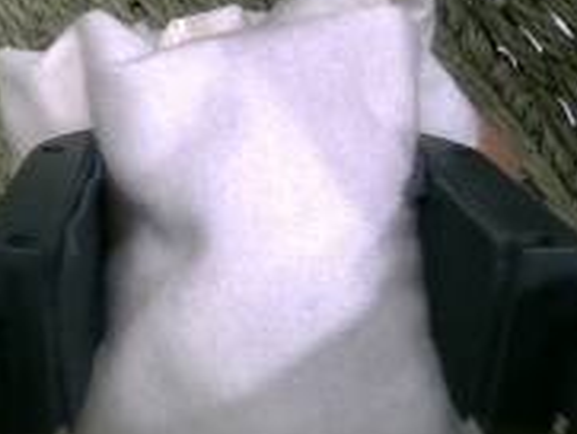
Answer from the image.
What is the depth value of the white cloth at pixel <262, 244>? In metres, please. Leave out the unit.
0.090
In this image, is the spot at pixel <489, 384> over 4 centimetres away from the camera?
Yes.
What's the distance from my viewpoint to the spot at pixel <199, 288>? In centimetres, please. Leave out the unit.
8.8
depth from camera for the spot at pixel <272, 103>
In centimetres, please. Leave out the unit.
9.4
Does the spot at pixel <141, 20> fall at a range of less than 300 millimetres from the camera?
Yes.
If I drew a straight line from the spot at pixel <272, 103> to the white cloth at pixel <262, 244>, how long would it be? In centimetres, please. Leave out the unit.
1.9
